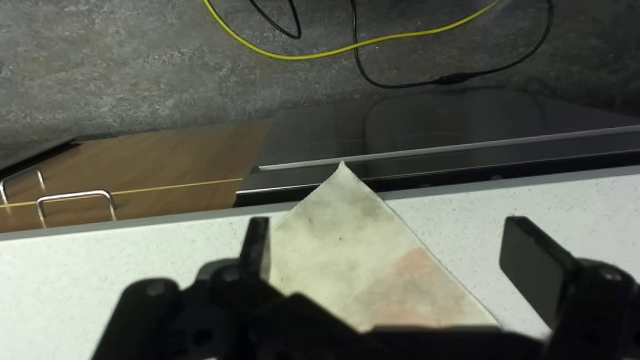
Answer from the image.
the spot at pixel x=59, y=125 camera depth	137.2 centimeters
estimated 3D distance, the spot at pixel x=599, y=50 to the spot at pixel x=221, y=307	150.2 centimeters
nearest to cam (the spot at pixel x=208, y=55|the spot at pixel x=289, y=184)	the spot at pixel x=289, y=184
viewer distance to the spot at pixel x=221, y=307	10.7 centimeters
